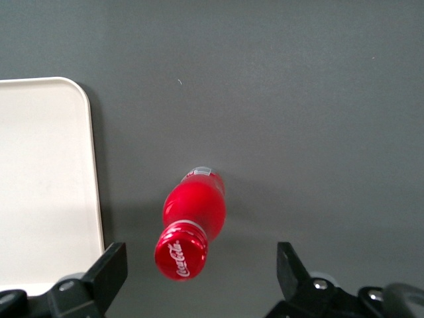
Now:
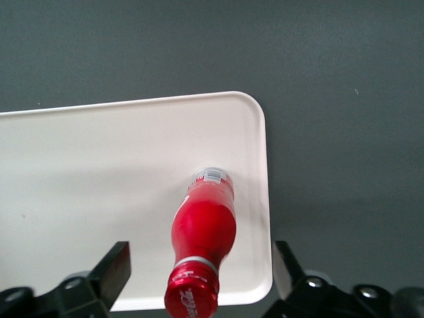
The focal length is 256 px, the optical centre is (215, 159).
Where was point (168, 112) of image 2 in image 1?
[4, 96]
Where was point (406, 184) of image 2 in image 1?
[235, 173]
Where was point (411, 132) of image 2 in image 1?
[234, 122]
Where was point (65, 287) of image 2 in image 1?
on the gripper
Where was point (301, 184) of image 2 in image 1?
[132, 170]
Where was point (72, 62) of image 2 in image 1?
out of view
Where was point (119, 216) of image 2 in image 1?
out of view
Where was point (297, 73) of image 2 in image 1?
[123, 63]
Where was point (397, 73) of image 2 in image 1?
[216, 66]
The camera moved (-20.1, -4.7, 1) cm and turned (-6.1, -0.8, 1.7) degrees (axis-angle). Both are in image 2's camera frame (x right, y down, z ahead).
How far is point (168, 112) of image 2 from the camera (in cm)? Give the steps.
Same point in image 1: (4, 96)
Lens distortion: small
Corrected for the turn = (4, 96) rotated by (6.1, 0.8, -1.7) degrees = (1, 74)
Parallax in x = 1 − 168 = -167 px
Pixels from centre = 1 − 215 = -214 px
Depth = (focal length × move right − pixels from centre × move ahead) ÷ parallax = (256 × (-20.1) − (-214) × 1) ÷ (-167) = (-5145.6 − (-214)) ÷ (-167) = -4931.6 ÷ (-167) = 29.5 cm
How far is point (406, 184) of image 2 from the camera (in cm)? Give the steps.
Same point in image 1: (235, 173)
Lens distortion: small
Corrected for the turn = (235, 173) rotated by (6.1, 0.8, -1.7) degrees = (239, 145)
Parallax in x = 239 − 406 = -167 px
Pixels from centre = 239 − 215 = 24 px
Depth = (focal length × move right − pixels from centre × move ahead) ÷ parallax = (256 × (-20.1) − 24 × 1) ÷ (-167) = (-5145.6 − 24) ÷ (-167) = -5169.6 ÷ (-167) = 31.0 cm
